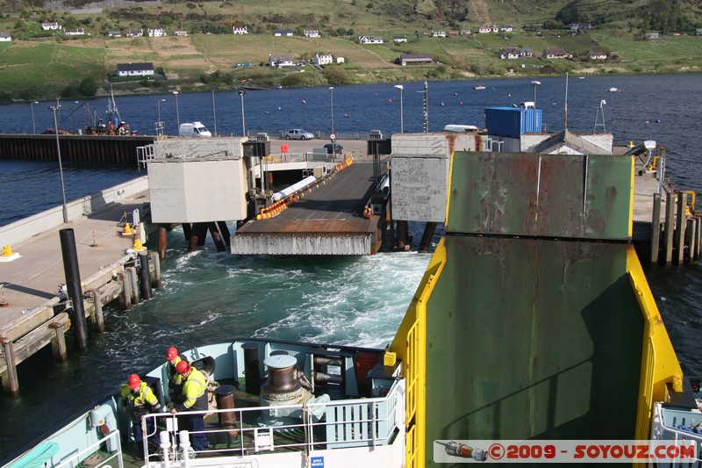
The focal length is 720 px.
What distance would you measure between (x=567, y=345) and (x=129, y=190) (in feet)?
151

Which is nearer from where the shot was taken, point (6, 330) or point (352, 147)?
point (6, 330)

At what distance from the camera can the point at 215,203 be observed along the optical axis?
132 feet

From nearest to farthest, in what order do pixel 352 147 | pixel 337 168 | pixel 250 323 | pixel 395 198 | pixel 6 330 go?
pixel 6 330 → pixel 250 323 → pixel 395 198 → pixel 337 168 → pixel 352 147

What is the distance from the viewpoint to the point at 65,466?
11.2 m

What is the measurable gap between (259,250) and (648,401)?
90.3 feet

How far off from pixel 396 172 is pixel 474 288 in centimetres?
2745

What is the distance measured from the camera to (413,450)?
11.8 metres

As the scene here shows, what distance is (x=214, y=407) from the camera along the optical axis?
44.3 feet

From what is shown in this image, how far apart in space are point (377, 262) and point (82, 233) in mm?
17043

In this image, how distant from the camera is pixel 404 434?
11.2 metres

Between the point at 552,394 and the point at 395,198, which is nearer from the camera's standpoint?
the point at 552,394

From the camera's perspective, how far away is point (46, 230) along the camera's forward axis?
1631 inches

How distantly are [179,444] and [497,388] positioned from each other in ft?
16.8

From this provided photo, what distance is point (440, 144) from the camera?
38.8 metres

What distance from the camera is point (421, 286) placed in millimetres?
11734

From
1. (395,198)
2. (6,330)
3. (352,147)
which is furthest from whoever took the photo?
(352,147)

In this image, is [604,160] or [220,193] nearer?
[604,160]

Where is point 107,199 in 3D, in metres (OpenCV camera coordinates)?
(-16.68, -2.34, 49.12)

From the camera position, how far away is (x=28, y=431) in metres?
24.0

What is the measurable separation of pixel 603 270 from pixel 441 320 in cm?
265

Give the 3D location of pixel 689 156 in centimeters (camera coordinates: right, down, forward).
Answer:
(3452, -788, 7319)

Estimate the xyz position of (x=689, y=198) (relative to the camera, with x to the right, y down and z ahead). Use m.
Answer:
(23.95, -2.55, 50.78)
